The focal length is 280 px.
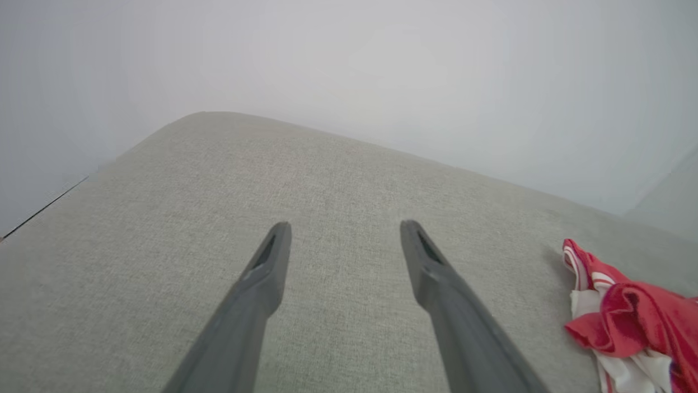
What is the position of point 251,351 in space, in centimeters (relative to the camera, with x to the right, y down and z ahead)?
(-2.3, 3.7, 6.6)

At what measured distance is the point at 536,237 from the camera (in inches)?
12.00

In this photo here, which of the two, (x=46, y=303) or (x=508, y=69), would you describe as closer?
(x=46, y=303)

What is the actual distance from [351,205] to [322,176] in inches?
2.31

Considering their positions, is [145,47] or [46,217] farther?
[145,47]

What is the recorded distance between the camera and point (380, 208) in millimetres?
302

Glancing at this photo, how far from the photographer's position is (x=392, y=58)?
0.51m

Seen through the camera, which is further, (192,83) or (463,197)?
(192,83)

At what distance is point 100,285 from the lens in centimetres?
19.3

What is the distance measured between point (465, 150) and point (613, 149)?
33.3 cm

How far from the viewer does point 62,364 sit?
15.6cm

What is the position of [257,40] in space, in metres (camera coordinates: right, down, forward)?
(-0.172, -0.295, 0.499)

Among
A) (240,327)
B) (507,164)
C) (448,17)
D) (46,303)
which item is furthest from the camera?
(507,164)

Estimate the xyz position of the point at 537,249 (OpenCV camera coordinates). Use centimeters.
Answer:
(20.1, 5.7, 29.0)

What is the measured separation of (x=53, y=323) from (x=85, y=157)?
70.8 centimetres

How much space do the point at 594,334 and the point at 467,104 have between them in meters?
0.45

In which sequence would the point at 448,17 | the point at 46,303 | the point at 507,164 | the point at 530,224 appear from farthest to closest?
the point at 507,164 > the point at 448,17 > the point at 530,224 > the point at 46,303

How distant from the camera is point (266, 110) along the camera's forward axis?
0.58 meters

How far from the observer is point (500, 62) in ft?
1.64

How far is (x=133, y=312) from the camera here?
0.606ft

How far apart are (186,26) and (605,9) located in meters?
0.76

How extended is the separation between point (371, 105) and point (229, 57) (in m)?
0.30

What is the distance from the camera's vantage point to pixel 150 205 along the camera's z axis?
0.841ft
